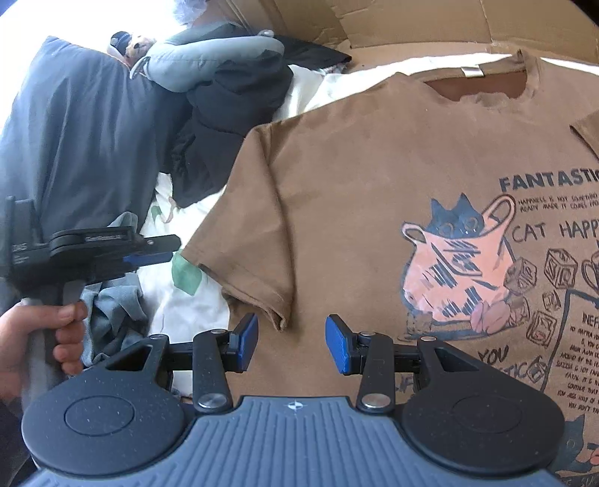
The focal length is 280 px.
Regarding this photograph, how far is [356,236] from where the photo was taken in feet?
0.761

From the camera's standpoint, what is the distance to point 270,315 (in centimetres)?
23.1

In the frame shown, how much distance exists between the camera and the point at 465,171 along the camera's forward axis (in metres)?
0.203

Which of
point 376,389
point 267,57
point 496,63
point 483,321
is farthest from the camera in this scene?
point 267,57

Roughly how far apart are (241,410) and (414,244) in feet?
0.604

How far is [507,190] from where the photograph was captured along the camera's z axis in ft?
0.574

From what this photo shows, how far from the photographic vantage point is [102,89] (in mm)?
361

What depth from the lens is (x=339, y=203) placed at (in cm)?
25.5

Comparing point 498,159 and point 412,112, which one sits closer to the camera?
point 498,159

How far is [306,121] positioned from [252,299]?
0.237 meters

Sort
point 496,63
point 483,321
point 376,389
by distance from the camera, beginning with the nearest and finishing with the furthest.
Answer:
point 376,389 → point 483,321 → point 496,63

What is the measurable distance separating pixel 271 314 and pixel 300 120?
254mm

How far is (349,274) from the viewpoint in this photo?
220 millimetres

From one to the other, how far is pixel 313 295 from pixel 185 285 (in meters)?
0.170

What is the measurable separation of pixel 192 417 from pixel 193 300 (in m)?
0.268

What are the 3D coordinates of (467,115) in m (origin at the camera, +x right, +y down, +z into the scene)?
(0.170, -0.143, 0.221)

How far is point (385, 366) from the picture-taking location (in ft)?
0.234

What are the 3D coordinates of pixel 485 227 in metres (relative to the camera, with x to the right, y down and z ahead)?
(0.138, -0.021, 0.176)

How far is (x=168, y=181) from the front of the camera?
1.484 ft

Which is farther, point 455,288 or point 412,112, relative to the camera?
point 412,112

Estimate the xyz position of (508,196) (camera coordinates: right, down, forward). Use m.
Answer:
(0.165, -0.047, 0.173)

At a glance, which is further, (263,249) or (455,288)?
(263,249)

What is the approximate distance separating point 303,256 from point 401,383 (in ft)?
0.461
